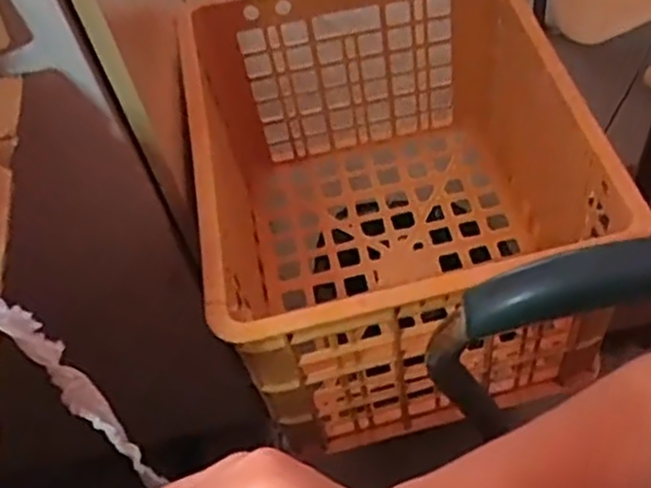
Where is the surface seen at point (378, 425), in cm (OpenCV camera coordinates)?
(5.9, 19.5, 80.4)

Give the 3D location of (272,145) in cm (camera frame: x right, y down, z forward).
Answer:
(-6.9, -13.7, 104.2)

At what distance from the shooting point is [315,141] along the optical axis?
1.051 metres

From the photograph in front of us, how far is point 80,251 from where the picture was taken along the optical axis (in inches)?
34.07

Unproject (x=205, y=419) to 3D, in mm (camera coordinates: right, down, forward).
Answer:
(-154, 232, 1018)

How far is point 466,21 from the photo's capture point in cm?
91.7

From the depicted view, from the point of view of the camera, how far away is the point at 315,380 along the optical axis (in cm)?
68.5

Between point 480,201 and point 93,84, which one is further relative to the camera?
point 480,201

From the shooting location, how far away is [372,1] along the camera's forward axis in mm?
881

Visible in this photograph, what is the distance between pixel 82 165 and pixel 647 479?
63.1cm

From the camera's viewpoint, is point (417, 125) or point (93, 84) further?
point (417, 125)

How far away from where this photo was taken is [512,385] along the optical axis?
2.602ft

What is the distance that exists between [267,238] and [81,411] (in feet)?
1.720

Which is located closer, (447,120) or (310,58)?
(310,58)

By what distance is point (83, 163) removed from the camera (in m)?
0.776

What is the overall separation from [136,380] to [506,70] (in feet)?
2.030

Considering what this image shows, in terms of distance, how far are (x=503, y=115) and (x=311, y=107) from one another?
0.268 metres

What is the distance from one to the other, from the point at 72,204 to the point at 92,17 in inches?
13.15

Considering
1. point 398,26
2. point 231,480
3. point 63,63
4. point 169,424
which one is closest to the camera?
point 231,480

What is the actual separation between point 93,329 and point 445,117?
543 mm

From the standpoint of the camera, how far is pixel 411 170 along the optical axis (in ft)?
3.423

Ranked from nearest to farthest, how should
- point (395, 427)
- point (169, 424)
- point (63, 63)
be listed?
point (63, 63), point (395, 427), point (169, 424)

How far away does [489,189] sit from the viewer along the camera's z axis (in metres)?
1.007
